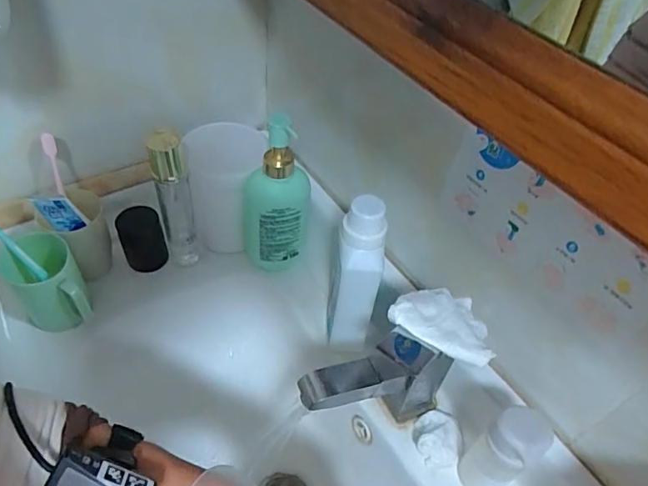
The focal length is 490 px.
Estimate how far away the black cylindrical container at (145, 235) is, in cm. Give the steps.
Endpoints: (131, 206), (153, 272)
Physical size ≈ 9.5 cm
Size in the image = sqrt((153 - 131)^2 + (272 - 206)^2) = 70 px
Distance = focal length * physical size / size in the image = 490 * 9.5 / 70 = 66.5 cm
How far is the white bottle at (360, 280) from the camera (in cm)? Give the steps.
Endpoints: (366, 194), (347, 347)
Physical size ≈ 16.4 cm
Size in the image = sqrt((366 - 347)^2 + (347 - 194)^2) = 154 px
Distance = focal length * physical size / size in the image = 490 * 16.4 / 154 = 52.2 cm
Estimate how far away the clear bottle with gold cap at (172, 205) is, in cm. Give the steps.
Endpoints: (160, 129), (187, 265)
Physical size ≈ 17.6 cm
Size in the image = sqrt((187 - 160)^2 + (265 - 129)^2) = 139 px
Distance = focal length * physical size / size in the image = 490 * 17.6 / 139 = 62.0 cm
